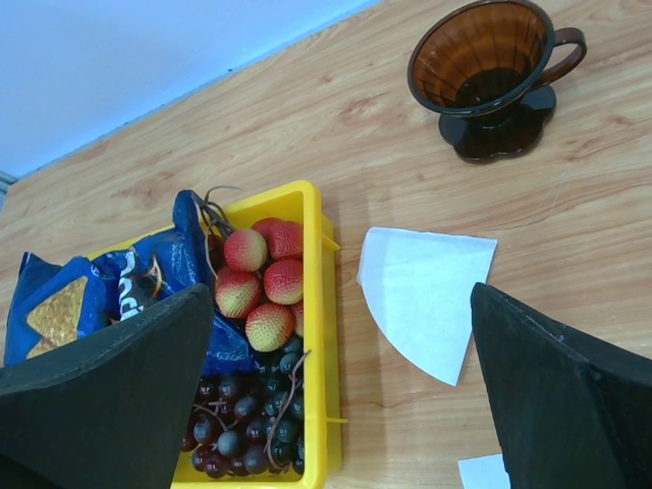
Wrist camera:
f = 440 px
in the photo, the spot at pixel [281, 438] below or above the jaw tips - Below.
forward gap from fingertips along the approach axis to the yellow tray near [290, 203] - 0.197 metres.
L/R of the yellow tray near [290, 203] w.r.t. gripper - Left.
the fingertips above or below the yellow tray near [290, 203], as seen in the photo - Below.
